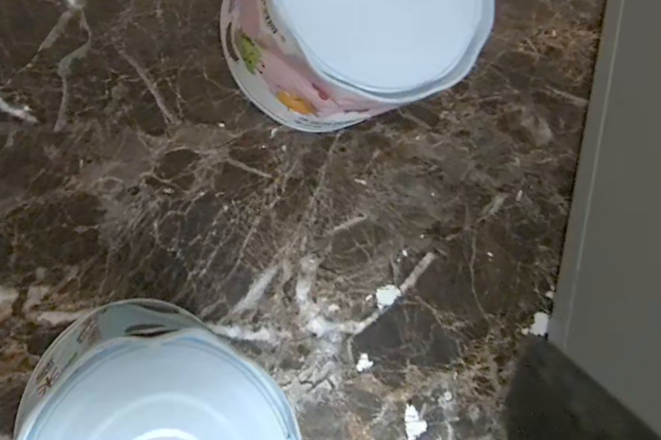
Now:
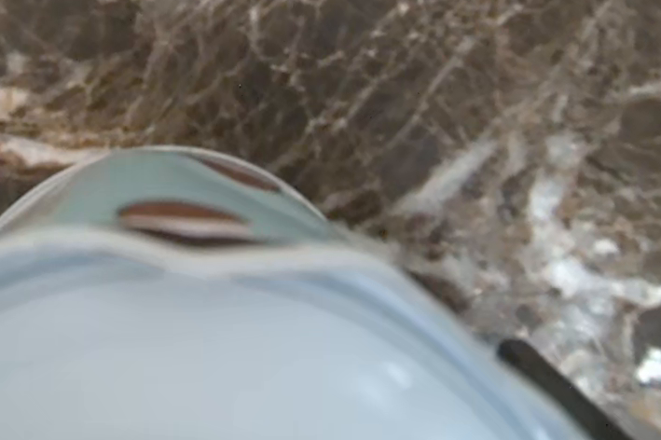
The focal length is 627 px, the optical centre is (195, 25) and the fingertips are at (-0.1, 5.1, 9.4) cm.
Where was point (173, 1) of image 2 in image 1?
[115, 225]
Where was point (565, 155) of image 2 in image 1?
[309, 266]
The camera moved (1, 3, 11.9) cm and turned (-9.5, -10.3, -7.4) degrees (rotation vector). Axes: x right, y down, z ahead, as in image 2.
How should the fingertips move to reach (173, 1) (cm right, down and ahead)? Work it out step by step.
Same point in image 1: (115, 225)
Lens distortion: small, but non-square pixels can throw off triangulation
Depth by eye: about 10.6 cm
Right of the camera = (x - centre x) * depth / focal length = (173 - 195) * 10.6 / 627 = -0.4 cm
Down from the camera = (y - centre y) * depth / focal length = (1 - 25) * 10.6 / 627 = -0.4 cm
From the fingertips = (right, down, depth) - fingertips = (-0.4, -0.4, 10.6) - (-0.1, 5.1, 9.4) = (-0.3, -5.5, 1.2) cm
Is that point where the fingertips would close? no
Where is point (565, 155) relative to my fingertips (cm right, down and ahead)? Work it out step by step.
Same point in image 1: (309, 266)
Lens distortion: small
Without the rotation = (309, 266) rotated by (9.5, 10.3, 7.4) degrees = (396, 180)
Parallax in x = 396 - 565 = -169 px
Pixels from centre = 396 - 195 = 201 px
Depth = (focal length * move right - pixels from centre * move ahead) / parallax = (627 * 1 - 201 * 11.9) / (-169) = (627 - 2391.9) / (-169) = -1764.9 / (-169) = 10.4 cm
Right of the camera: about 6.2 cm
Down from the camera: about 2.0 cm
From the fingertips = (right, down, depth) - fingertips = (6.2, 2.0, 10.4) - (-0.1, 5.1, 9.4) = (6.3, -3.1, 1.0) cm
Is that point where the fingertips would close? no
